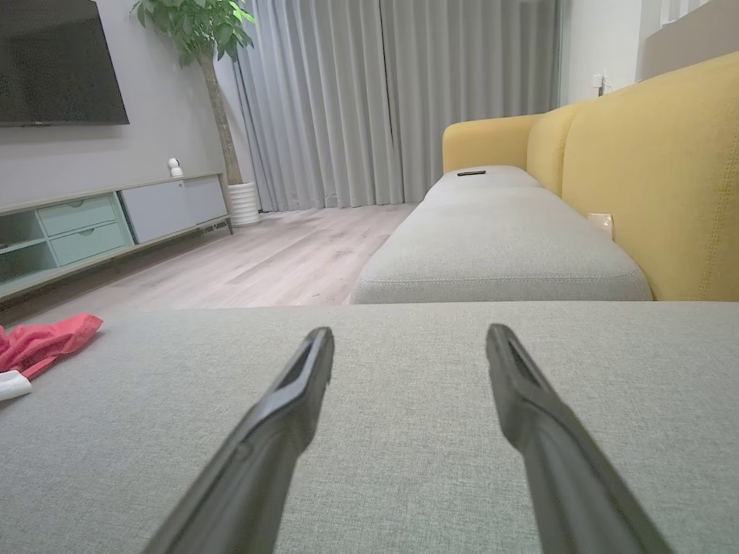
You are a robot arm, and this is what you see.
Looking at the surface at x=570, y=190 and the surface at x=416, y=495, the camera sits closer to the surface at x=416, y=495.
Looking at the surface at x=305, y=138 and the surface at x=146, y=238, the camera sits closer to the surface at x=146, y=238.
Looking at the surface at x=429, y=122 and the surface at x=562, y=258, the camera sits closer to the surface at x=562, y=258.
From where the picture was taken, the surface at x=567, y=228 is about 85 centimetres away.
